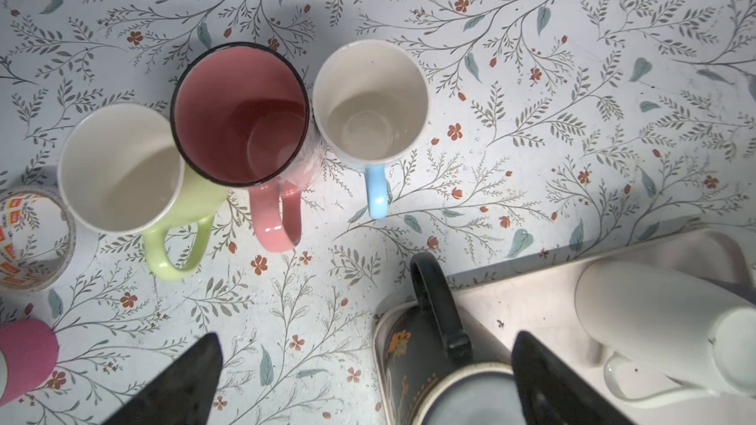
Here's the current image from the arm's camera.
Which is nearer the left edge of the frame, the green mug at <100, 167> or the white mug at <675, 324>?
The green mug.
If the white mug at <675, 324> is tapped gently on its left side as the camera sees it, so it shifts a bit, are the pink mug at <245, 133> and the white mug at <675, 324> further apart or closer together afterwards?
Further apart.
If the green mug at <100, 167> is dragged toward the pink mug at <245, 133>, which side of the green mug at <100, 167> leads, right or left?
Right.
